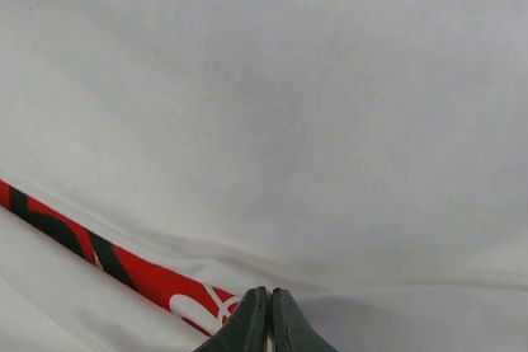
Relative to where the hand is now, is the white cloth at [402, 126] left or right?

right

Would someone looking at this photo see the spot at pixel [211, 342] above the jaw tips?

no

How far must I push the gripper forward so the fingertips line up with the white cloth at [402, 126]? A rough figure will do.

about 3 cm

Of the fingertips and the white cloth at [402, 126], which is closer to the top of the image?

the white cloth at [402, 126]

